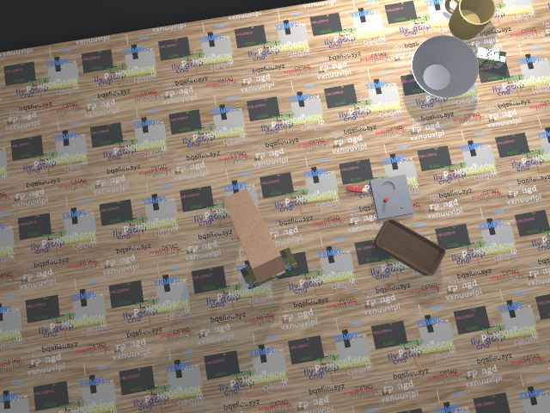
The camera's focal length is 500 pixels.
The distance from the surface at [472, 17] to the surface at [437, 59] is 14 centimetres.
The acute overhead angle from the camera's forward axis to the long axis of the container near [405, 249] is 60 deg.
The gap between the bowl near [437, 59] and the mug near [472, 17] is 4 centimetres.
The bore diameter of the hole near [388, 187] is 3 centimetres.
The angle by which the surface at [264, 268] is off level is 42 deg.
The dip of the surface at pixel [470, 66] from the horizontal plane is 56 deg.
